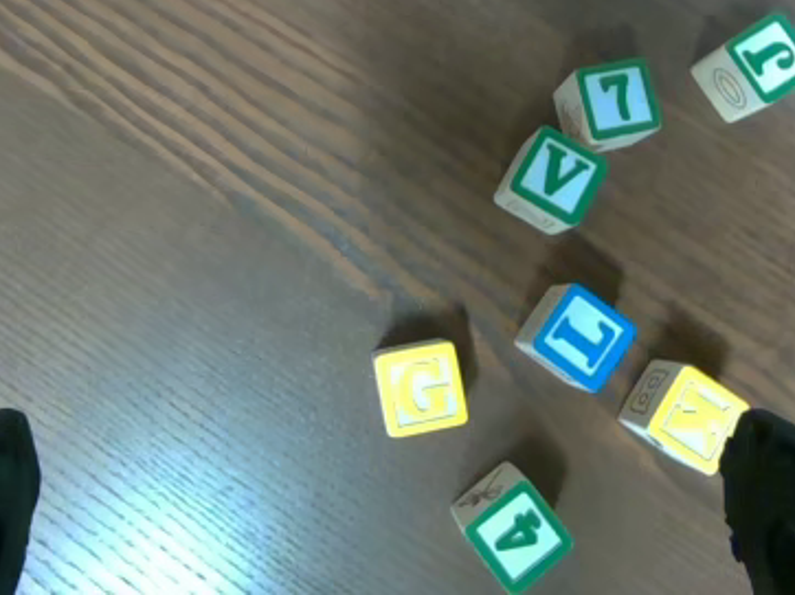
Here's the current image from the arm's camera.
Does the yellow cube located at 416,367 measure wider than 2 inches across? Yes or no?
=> no
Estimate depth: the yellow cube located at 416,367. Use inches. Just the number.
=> 10.3
